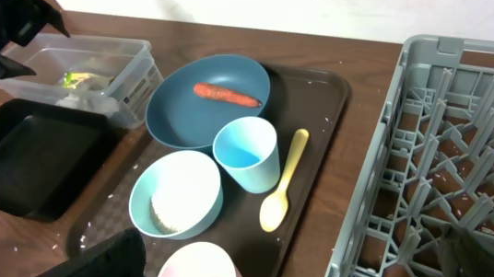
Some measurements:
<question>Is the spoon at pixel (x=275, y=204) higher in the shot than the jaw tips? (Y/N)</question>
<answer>Y</answer>
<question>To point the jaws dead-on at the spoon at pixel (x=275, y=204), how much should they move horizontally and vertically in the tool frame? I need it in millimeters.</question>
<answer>left 15 mm and down 160 mm</answer>
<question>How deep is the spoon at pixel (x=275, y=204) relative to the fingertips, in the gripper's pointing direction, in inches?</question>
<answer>10 in</answer>
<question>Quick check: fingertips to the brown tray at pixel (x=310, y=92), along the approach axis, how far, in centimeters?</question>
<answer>42 cm</answer>
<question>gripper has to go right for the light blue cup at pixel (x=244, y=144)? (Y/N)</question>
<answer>N</answer>
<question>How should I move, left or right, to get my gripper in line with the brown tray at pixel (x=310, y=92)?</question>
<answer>right</answer>
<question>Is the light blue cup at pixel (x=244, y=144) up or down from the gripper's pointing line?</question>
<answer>down</answer>
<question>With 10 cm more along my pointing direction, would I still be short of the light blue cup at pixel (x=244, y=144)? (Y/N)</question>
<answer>Y</answer>
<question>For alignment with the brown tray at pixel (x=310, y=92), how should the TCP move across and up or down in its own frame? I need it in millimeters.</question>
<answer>right 38 mm and down 60 mm</answer>
